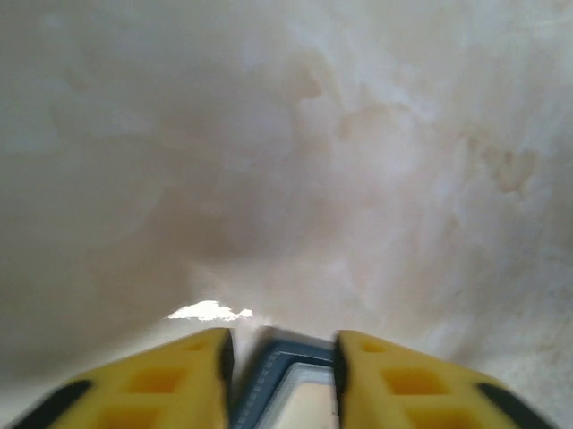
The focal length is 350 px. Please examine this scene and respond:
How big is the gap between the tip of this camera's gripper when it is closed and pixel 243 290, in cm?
2.5

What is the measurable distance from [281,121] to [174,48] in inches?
1.34

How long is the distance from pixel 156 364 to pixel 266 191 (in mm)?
55

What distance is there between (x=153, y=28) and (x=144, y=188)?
1.42 inches

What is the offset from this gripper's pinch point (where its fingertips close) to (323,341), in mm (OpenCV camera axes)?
(17, 16, 48)

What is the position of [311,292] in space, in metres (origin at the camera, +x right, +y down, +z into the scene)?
(0.011, 0.028, 0.129)

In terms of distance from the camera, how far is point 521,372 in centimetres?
30.6

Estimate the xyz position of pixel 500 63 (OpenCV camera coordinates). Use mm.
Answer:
(95, -66, 150)

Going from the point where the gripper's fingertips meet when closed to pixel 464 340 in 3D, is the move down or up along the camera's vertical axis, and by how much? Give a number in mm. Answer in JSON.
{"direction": "down", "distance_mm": 43}

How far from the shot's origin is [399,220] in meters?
0.14

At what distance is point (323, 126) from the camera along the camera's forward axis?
10.9 cm

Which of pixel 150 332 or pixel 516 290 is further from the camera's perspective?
pixel 516 290

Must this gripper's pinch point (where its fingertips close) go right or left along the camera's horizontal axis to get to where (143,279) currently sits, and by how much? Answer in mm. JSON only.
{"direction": "left", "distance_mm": 37}

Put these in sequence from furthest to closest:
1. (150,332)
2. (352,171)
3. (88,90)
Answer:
1. (352,171)
2. (150,332)
3. (88,90)

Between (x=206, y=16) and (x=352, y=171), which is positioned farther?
(x=352, y=171)

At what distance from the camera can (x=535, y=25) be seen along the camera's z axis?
0.507 ft

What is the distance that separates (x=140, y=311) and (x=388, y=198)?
0.313ft

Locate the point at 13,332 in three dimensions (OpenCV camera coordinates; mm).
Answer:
(-61, 27, 80)

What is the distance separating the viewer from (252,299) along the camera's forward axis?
0.12m

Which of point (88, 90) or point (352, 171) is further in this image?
point (352, 171)

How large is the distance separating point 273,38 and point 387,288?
0.365 feet

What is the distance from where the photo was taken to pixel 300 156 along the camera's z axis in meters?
0.11

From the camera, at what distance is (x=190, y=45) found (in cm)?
8.1

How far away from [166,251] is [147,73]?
0.04m

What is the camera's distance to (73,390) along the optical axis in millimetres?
61

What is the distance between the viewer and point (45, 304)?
0.08 m

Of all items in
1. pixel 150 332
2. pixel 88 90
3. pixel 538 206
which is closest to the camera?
pixel 88 90
